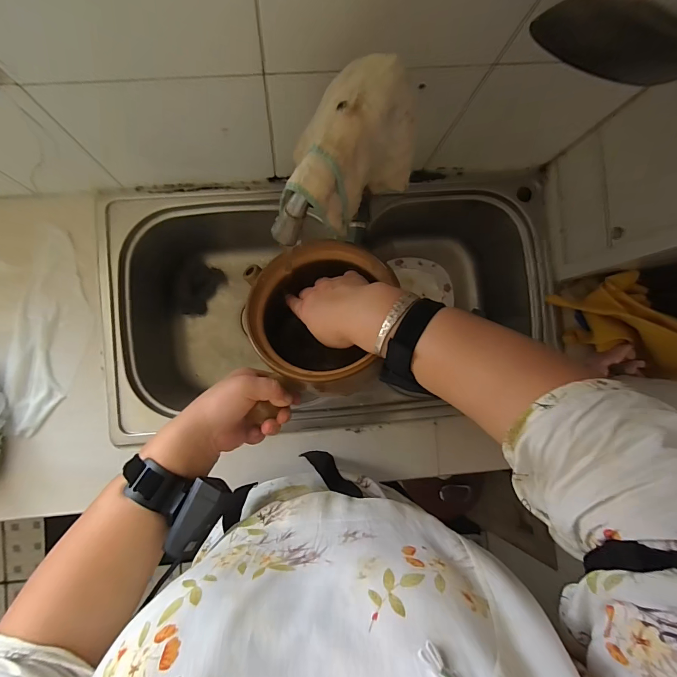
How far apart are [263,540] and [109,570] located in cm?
13.0

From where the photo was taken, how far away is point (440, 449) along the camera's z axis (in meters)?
0.62

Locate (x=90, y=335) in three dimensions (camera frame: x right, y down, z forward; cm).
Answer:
(-40.1, -0.6, 55.7)

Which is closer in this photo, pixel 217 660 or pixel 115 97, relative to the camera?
pixel 217 660

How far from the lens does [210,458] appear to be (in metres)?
0.35

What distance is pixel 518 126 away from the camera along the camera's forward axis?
0.64 m

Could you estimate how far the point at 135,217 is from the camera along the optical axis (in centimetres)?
57.5

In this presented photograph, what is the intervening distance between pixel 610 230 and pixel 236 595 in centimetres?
63.0

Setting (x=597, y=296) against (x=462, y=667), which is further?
(x=597, y=296)

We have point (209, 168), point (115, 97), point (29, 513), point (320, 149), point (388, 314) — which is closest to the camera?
point (320, 149)

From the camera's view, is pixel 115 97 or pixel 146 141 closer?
pixel 115 97

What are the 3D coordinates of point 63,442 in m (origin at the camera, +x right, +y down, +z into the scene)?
(-0.439, 0.164, 0.545)

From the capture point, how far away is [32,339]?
543 millimetres

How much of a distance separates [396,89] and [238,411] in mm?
301

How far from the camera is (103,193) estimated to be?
57.3cm

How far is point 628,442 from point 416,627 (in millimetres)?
163

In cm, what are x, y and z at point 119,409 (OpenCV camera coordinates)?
(-35.4, 11.3, 55.7)

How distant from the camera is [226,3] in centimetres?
48.3

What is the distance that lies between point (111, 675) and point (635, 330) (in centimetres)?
74.0

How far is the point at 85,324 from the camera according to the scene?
21.95 inches

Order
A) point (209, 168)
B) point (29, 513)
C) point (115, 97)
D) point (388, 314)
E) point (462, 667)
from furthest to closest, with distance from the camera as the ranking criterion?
point (209, 168) > point (29, 513) > point (115, 97) > point (388, 314) > point (462, 667)

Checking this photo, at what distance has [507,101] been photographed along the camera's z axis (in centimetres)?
63.7

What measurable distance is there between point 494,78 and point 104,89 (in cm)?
59.5
